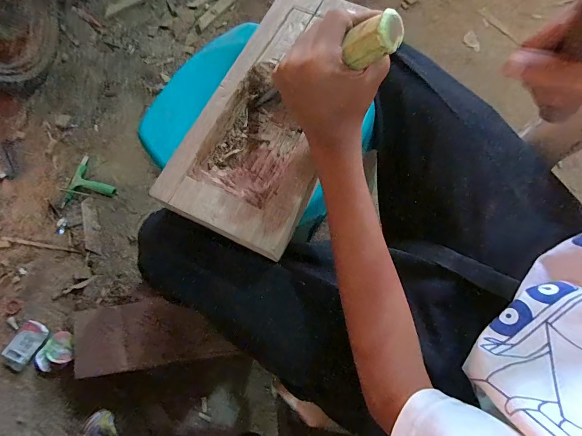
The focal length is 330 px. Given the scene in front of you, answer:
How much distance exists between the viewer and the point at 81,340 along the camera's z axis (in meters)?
0.75

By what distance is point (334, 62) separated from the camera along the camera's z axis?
23.2 cm

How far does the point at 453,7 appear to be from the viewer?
1.06m

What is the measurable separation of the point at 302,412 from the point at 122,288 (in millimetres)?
593

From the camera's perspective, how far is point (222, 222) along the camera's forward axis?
0.993 ft

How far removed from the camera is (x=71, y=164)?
90.0 centimetres

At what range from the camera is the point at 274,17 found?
37.5cm

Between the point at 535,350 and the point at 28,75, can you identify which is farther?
the point at 28,75

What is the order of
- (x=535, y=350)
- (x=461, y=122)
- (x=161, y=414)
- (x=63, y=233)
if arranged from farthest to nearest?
(x=63, y=233), (x=161, y=414), (x=461, y=122), (x=535, y=350)

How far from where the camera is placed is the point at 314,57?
0.23m

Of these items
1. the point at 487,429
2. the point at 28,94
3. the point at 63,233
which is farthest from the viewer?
the point at 28,94

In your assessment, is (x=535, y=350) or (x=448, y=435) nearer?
(x=448, y=435)

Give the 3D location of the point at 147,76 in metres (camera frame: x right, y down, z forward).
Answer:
(-0.426, -0.419, 0.975)

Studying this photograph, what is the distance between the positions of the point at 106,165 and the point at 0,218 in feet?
1.00

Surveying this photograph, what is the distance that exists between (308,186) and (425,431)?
8.21 inches

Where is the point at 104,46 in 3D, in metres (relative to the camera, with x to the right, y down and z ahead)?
(-0.605, -0.555, 1.064)

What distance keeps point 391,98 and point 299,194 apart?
0.630 ft

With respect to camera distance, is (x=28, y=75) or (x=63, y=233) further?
(x=28, y=75)

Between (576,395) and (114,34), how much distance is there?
134.9 cm

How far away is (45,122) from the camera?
96.6cm

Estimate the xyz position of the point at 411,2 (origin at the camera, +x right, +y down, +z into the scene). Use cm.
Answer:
(39.8, -71.3, 108.6)

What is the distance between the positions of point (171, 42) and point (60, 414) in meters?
1.04

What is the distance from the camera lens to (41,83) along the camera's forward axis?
1.00m
